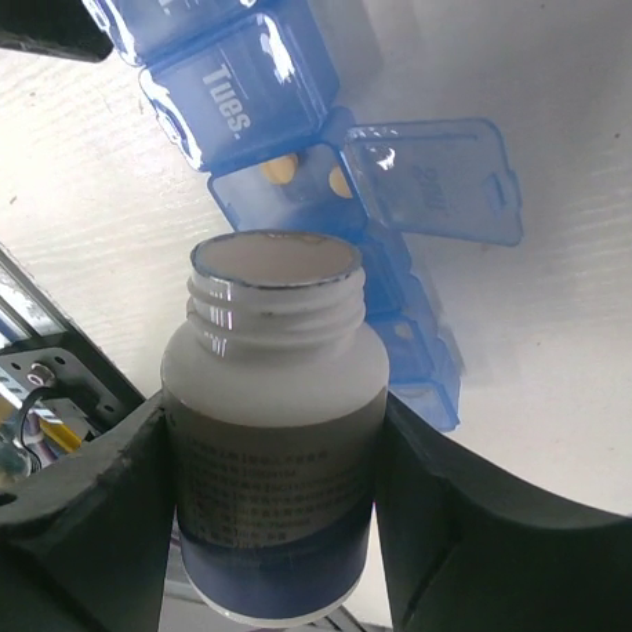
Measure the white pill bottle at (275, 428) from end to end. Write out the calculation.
True span ≈ 9.1 cm
Endpoints: (275, 232), (275, 627)
Span in the image = 627 - 232 = 395 px
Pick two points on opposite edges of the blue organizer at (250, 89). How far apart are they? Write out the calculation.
True span ≈ 4.3 cm
Endpoints: (170, 136), (326, 50)
Span in the image = sqrt((326 - 170)^2 + (136 - 50)^2) = 178 px
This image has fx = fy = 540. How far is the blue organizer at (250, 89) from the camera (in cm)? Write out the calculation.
Depth = focal length * true span / span in the image = 540 * 4.3 / 178 = 13.0 cm
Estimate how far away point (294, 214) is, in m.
0.15
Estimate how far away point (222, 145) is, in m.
0.13
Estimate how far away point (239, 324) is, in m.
0.10
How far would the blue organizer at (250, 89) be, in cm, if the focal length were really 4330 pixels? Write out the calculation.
Depth = focal length * true span / span in the image = 4330 * 4.3 / 178 = 104.6 cm
